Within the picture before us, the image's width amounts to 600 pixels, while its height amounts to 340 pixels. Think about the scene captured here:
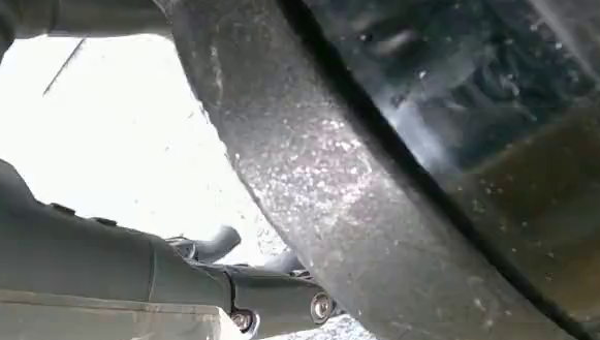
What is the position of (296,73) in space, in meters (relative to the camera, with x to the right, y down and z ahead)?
(0.000, -0.010, 0.048)

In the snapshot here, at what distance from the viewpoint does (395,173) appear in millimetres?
46

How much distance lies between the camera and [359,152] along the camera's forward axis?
1.83 inches

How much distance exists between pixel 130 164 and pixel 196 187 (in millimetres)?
214

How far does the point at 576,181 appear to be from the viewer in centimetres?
4.4

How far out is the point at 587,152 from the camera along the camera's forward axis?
0.138 feet

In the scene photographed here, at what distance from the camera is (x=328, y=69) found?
1.88 inches

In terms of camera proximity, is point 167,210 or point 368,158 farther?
point 167,210

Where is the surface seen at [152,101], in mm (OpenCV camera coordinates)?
(-296, -137, 881)

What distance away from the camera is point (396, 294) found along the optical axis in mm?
51

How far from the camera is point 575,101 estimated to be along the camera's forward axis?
4.0cm

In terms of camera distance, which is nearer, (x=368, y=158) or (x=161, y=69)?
(x=368, y=158)

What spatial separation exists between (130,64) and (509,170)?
0.989 meters

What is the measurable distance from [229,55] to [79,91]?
1150mm

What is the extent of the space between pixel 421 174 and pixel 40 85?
1366mm

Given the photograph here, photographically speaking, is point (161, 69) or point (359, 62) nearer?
point (359, 62)

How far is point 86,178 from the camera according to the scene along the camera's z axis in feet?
3.395

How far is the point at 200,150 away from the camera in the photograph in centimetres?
79.4

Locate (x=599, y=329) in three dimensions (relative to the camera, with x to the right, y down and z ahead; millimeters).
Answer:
(37, 19, 56)
